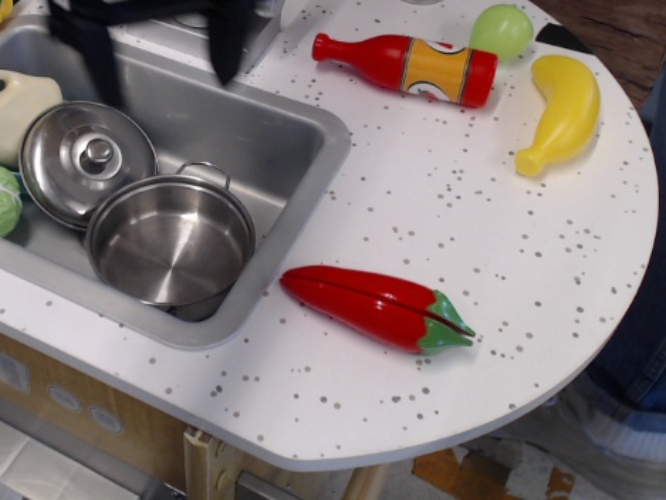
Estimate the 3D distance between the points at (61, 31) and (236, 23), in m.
0.076
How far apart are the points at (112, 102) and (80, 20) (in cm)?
4.8
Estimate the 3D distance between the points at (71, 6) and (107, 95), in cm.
4.6
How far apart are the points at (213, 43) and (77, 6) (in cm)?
7.3
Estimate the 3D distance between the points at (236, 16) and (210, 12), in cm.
2.5
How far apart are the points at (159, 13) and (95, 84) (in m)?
0.043
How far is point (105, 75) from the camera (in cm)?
38.3
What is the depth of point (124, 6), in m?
0.373
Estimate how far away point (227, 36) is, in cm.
38.4
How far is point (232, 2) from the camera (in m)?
0.372
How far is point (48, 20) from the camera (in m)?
0.368
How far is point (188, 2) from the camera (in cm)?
37.8
